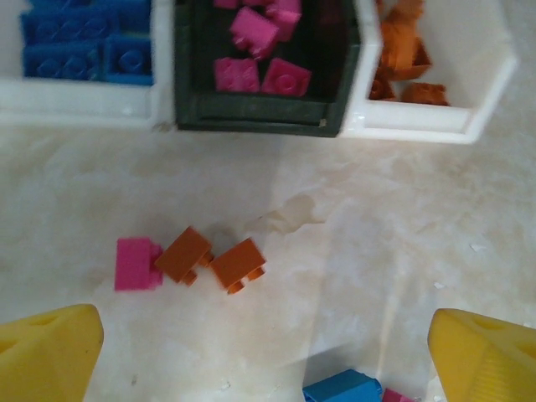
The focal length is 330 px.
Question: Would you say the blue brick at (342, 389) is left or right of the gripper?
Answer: Right

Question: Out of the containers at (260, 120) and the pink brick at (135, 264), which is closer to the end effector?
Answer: The pink brick

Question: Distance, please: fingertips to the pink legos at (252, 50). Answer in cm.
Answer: 22.8 cm

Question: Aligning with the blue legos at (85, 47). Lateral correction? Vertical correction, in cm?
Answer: 12.8 cm left, 7.0 cm up

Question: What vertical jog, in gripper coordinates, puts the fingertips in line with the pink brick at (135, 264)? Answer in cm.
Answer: 4.5 cm down

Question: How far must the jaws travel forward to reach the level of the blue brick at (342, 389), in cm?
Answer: 6.0 cm

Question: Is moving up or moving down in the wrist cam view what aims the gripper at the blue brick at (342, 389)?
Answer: Down

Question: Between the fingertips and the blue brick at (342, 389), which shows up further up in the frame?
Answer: The fingertips

